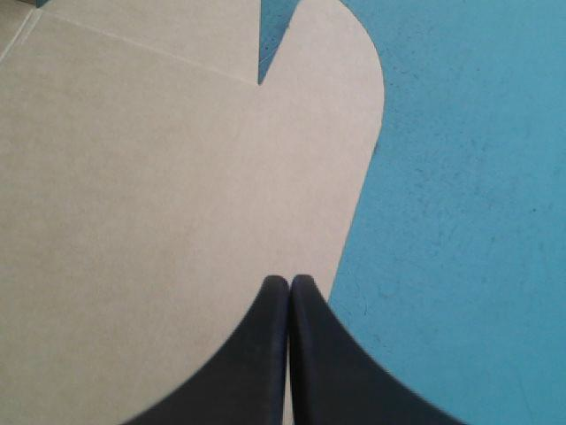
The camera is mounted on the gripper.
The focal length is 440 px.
closer to camera: pixel (109, 384) or pixel (285, 83)?
(A) pixel (109, 384) (B) pixel (285, 83)
(A)
Estimate depth: pixel (393, 194).
(A) 49.1 cm (B) 33.1 cm (C) 108.1 cm (D) 72.8 cm
(B)
Please report how much more distance separates the camera from pixel (223, 148) than from pixel (250, 339).
(A) 150.1 cm (B) 23.6 cm (C) 80.9 cm (D) 43.7 cm
(B)
Is pixel (553, 397) less than 60 cm away from where the picture was taken?
(A) No (B) Yes
(B)
How far does the camera sit from pixel (424, 344)?
(A) 16.1 cm (B) 30.2 cm (C) 56.6 cm
(B)
